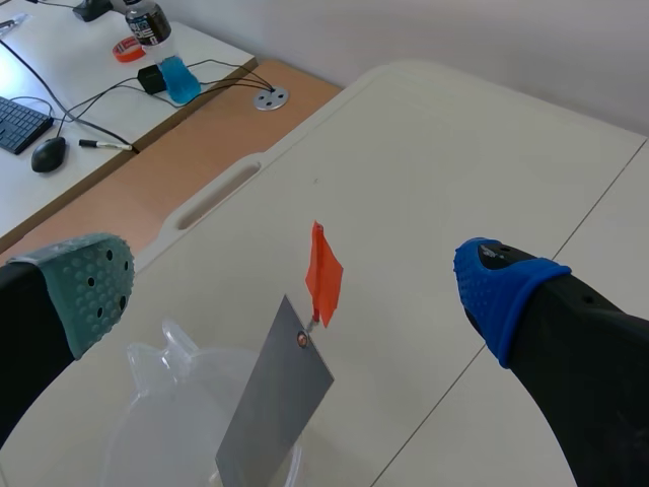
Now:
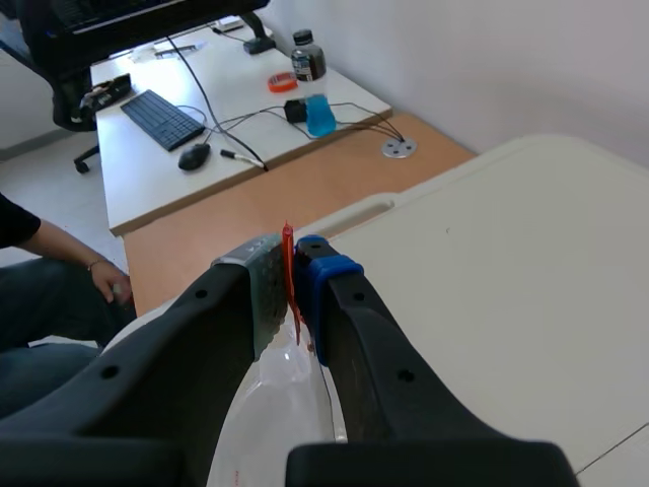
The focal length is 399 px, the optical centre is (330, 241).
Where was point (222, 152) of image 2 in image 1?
[81, 143]
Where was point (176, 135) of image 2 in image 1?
[20, 134]
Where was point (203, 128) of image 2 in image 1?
[51, 119]
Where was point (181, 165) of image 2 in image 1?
[36, 168]
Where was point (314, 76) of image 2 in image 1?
[159, 38]
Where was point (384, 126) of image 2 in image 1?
[251, 78]
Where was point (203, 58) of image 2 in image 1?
[28, 34]
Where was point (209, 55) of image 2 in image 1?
[35, 29]
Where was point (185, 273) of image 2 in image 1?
hidden
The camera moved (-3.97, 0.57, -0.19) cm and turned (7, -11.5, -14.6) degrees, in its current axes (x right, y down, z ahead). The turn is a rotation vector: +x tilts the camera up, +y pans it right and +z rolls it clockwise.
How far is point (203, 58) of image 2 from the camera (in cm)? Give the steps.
Same point in image 1: (28, 34)
Lens distortion: small
Without the rotation = (28, 34) rotated by (-7, 11.5, 14.6) degrees = (195, 61)
Disparity in x = 195 - 203 = -8 px, too small to triangulate
Estimated depth: about 144.1 cm
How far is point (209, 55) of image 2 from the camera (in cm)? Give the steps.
Same point in image 1: (35, 29)
Lens distortion: small
Without the rotation = (35, 29) rotated by (-7, 11.5, 14.6) degrees = (201, 58)
Disparity in x = 201 - 209 = -8 px, too small to triangulate
Estimated depth: about 145.4 cm
